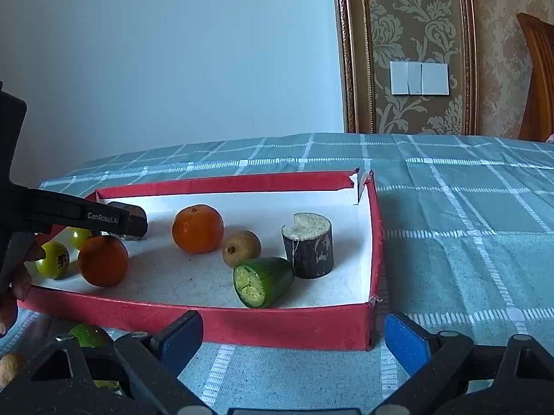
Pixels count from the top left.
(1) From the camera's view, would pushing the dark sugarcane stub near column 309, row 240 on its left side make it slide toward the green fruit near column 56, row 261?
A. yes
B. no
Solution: B. no
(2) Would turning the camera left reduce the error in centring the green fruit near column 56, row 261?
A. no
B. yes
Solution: B. yes
